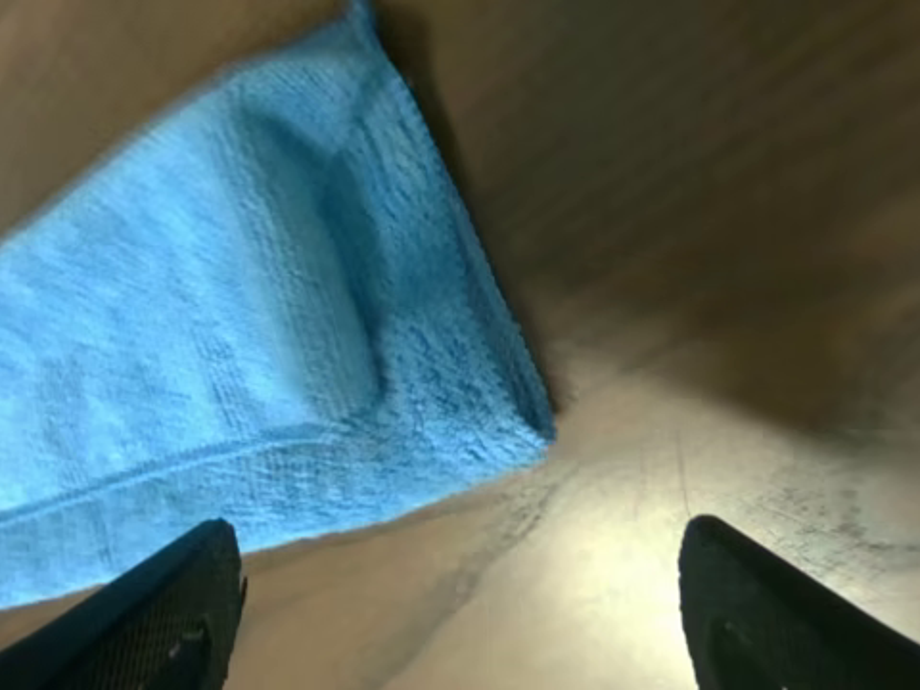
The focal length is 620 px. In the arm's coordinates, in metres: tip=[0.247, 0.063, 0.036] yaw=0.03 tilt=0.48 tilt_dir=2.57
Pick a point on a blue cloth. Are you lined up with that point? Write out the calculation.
Blue cloth: pixel (223, 347)
Going straight down, the gripper lands at: (538, 464)
Offset right in the image ≈ -0.069 m
Offset up in the image ≈ 0.025 m
Image right, in the arm's axes = (cos(yaw), sin(yaw)) = (cos(0.03), sin(0.03)) = (1.000, 0.030)
Image up, in the arm's axes = (-sin(yaw), cos(yaw)) = (-0.030, 1.000)
Move = offset right * image right + offset up * image up = -0.069 * (1.000, 0.030) + 0.025 * (-0.030, 1.000) = (-0.070, 0.023) m
New position = tip + move = (0.247, 0.063) + (-0.070, 0.023) = (0.177, 0.086) m
Length of the move = sqrt((-0.070)^2 + 0.023^2) = 0.074 m
Lined up (within 0.02 m)? 0.074 >= 0.02, so no
